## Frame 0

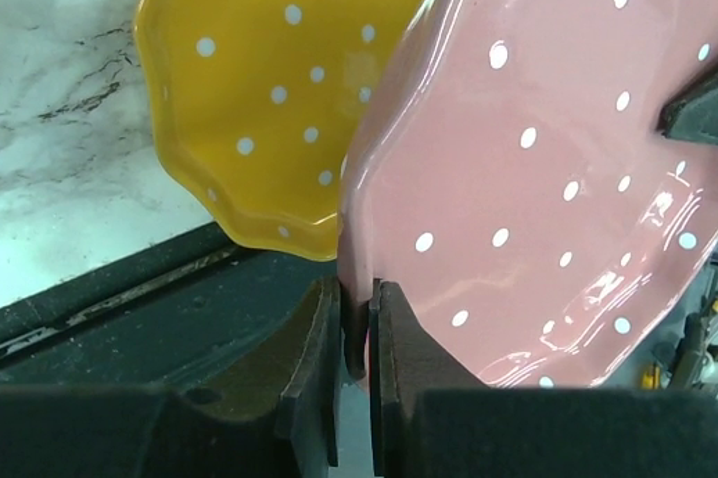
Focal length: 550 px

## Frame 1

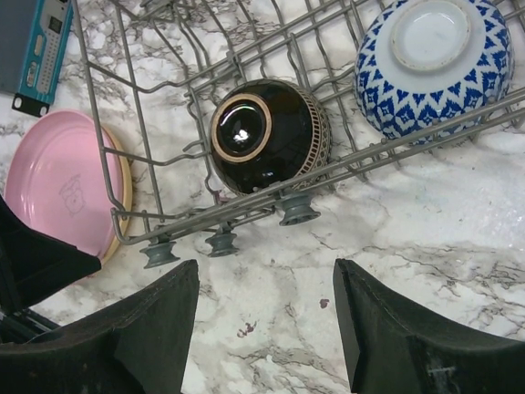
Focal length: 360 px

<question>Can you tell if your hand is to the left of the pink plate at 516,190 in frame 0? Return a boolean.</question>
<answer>true</answer>
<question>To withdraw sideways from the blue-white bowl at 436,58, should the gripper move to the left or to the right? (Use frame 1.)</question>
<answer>left</answer>
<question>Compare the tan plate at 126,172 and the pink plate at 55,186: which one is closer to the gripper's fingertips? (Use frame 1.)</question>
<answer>the tan plate</answer>
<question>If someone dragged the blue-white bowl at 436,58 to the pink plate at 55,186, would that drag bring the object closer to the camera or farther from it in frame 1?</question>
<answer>farther</answer>
